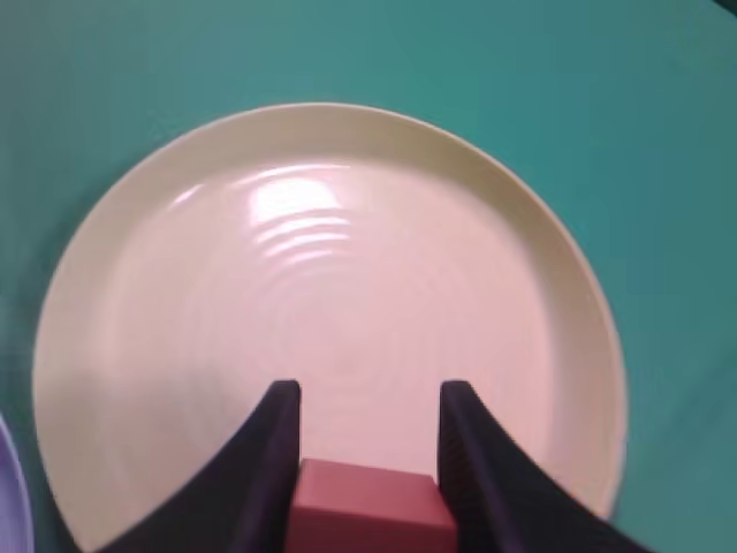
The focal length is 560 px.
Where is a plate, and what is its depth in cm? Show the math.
Pixel: (137, 265)
Endpoints: (36, 338), (604, 299)
Span in the image = √((604 − 36)² + (338 − 299)²) = 569 px
True span ≈ 19.7 cm
Depth = focal length × true span / span in the image = 560 × 19.7 / 569 = 19.4 cm
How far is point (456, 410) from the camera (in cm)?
10.1
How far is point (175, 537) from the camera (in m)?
0.066
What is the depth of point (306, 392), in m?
0.108
